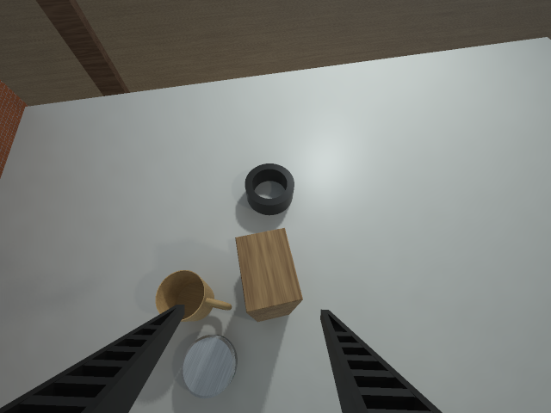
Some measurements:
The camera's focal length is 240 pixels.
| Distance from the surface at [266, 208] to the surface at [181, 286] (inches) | 8.6 in |
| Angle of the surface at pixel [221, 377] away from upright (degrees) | 90° |
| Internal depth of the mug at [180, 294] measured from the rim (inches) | 3.2 in |
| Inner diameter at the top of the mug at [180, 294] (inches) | 2.9 in |
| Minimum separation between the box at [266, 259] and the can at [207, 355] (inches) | 2.1 in |
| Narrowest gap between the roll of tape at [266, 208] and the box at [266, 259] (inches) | 4.9 in |
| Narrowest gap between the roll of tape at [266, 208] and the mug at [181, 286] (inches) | 7.1 in |
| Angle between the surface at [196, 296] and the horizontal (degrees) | 0° |
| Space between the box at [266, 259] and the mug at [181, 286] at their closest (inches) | 1.4 in |
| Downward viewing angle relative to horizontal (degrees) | 62° |
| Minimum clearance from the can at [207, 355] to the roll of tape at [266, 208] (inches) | 9.8 in |
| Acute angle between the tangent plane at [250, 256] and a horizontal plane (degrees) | 0° |
